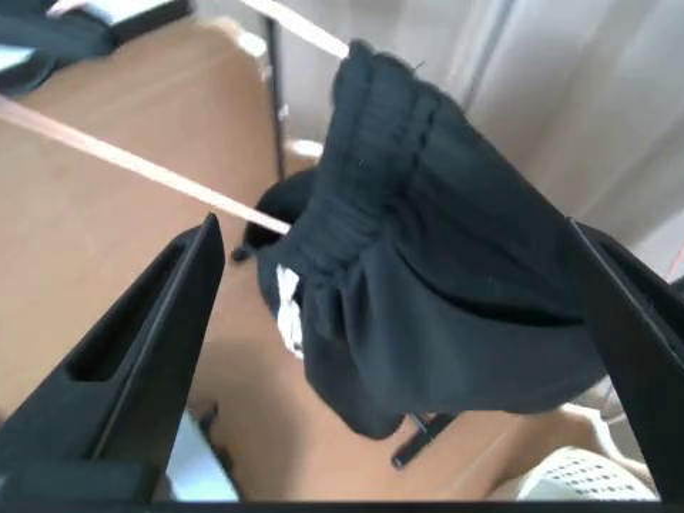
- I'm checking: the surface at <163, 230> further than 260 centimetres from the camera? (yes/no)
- no
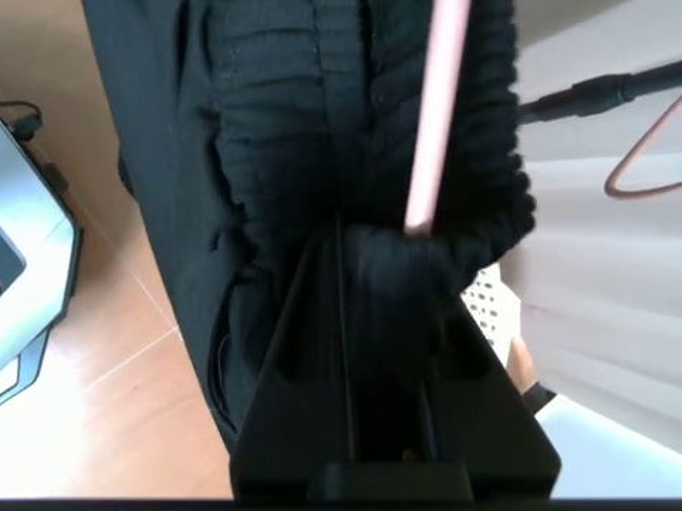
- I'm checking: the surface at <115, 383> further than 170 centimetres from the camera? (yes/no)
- no
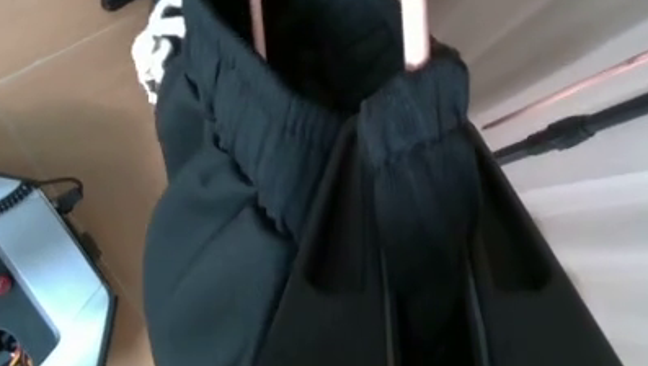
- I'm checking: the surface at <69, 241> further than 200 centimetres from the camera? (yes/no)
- no
